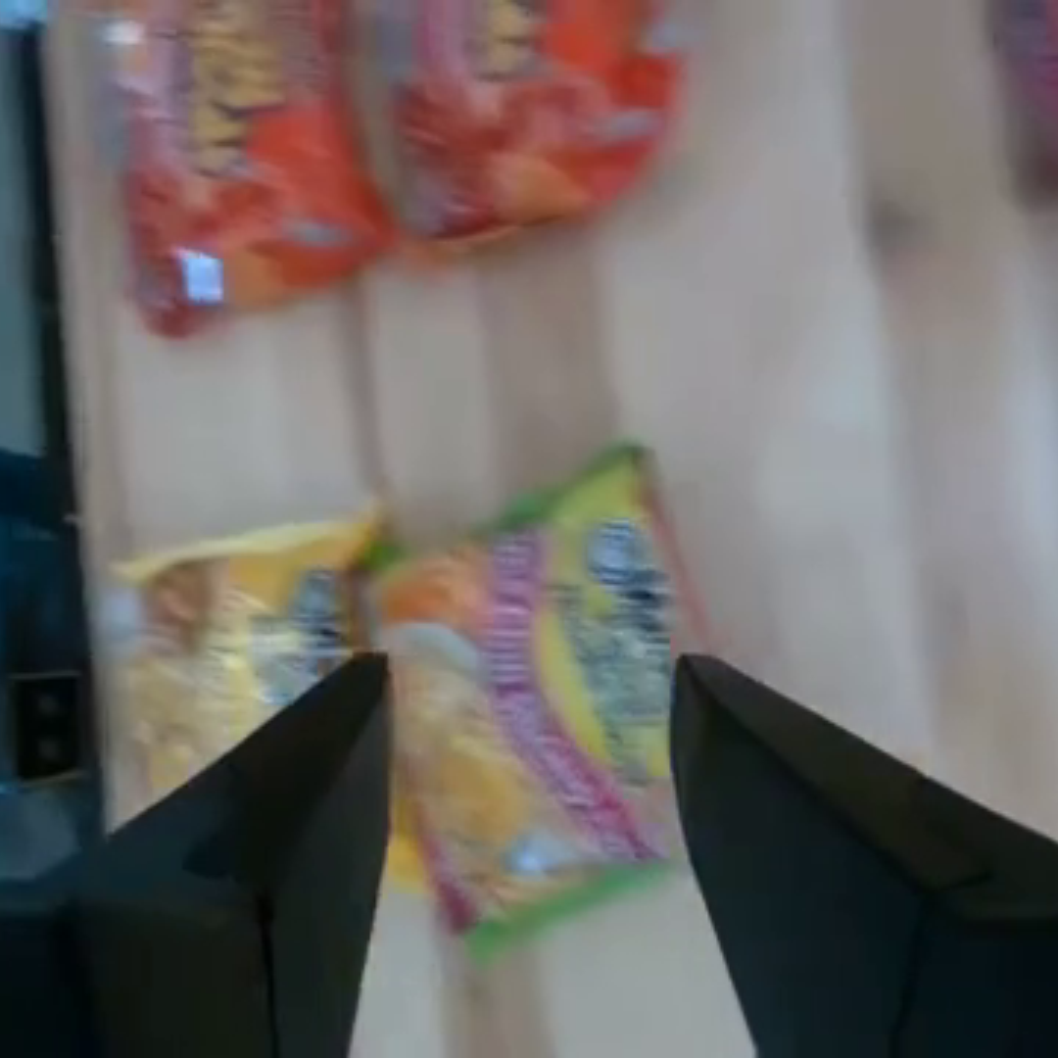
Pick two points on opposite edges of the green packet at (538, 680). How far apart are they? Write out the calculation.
Physical span: about 12.4 cm
Edges: (490, 526), (606, 893)
Apparent span = sqrt((606 - 490)^2 + (893 - 526)^2) = 385 px
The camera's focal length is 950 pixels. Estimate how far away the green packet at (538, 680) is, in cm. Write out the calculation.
Depth = focal length * physical span / apparent span = 950 * 12.4 / 385 = 30.6 cm
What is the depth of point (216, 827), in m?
0.065
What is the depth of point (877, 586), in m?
0.307
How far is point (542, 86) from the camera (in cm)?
29.8
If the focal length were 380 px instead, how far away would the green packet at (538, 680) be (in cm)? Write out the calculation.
Depth = focal length * physical span / apparent span = 380 * 12.4 / 385 = 12.2 cm
